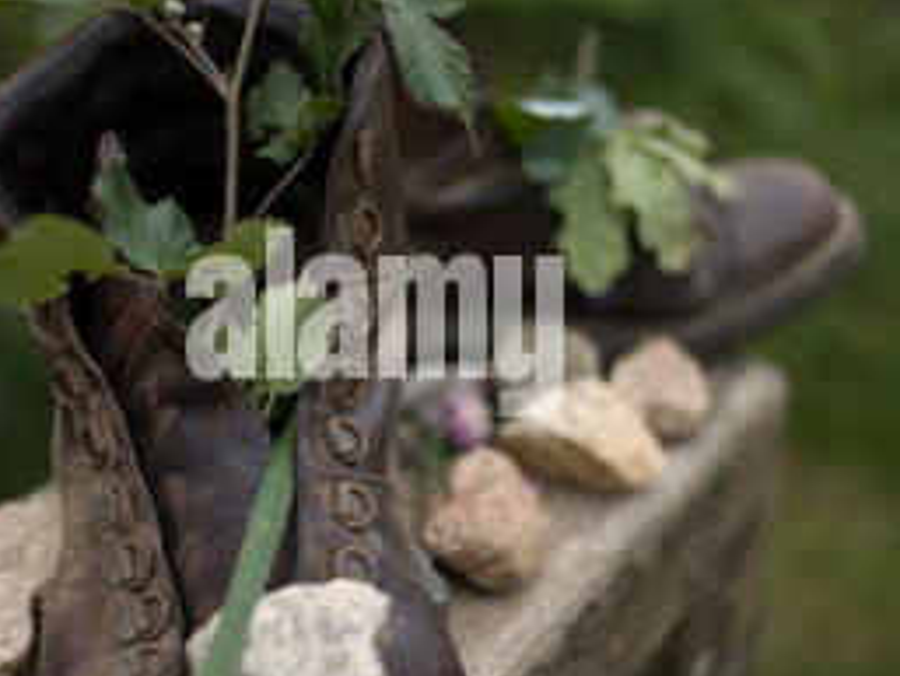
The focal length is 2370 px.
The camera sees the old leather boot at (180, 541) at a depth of 24.5 inches.
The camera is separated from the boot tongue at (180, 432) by 25.0 inches.
